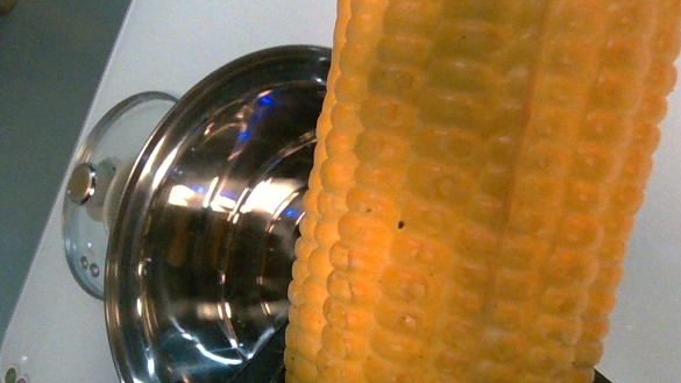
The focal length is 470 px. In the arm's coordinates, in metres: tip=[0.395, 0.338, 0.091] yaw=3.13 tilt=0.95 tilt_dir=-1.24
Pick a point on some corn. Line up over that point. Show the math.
Corn: at (467, 233)
Spot straight below the gripper: (409, 329)
Offset right in the image ≈ 0.023 m
Offset up in the image ≈ 0.006 m
Image right, in the arm's axes = (cos(yaw), sin(yaw)) = (cos(3.13), sin(3.13)) = (-1.000, 0.012)
Image up, in the arm's axes = (-sin(yaw), cos(yaw)) = (-0.012, -1.000)
Move = offset right · image right + offset up · image up = 0.023 · (-1.000, 0.012) + 0.006 · (-0.012, -1.000) = (-0.023, -0.006) m
New position = tip + move = (0.395, 0.338) + (-0.023, -0.006) = (0.372, 0.332) m
Distance to move = √((-0.023)² + (-0.006)²) = 0.024 m
Lined up already (within 0.02 m)? 0.024 ≥ 0.02, so no
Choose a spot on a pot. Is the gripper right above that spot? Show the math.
Pot: at (199, 254)
Spot straight below the gripper: (409, 329)
Offset right in the image ≈ -0.226 m
Offset up in the image ≈ 0.085 m
Image right, in the arm's axes = (cos(yaw), sin(yaw)) = (cos(3.13), sin(3.13)) = (-1.000, 0.012)
Image up, in the arm's axes = (-sin(yaw), cos(yaw)) = (-0.012, -1.000)
Move = offset right · image right + offset up · image up = -0.226 · (-1.000, 0.012) + 0.085 · (-0.012, -1.000) = (0.225, -0.088) m
New position = tip + move = (0.395, 0.338) + (0.225, -0.088) = (0.620, 0.250) m
Distance to move = √(0.225² + (-0.088)²) = 0.242 m
Lined up (within 0.02 m)? 0.242 ≥ 0.02, so no
